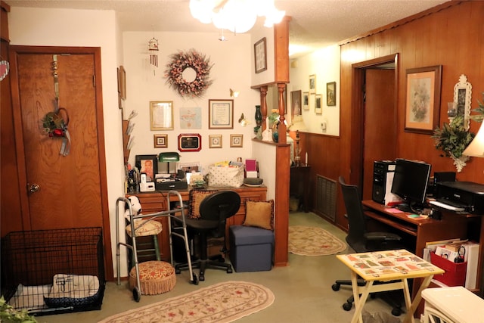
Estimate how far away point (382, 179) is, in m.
3.660
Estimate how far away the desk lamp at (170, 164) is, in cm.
456.6
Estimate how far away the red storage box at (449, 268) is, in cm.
302.0
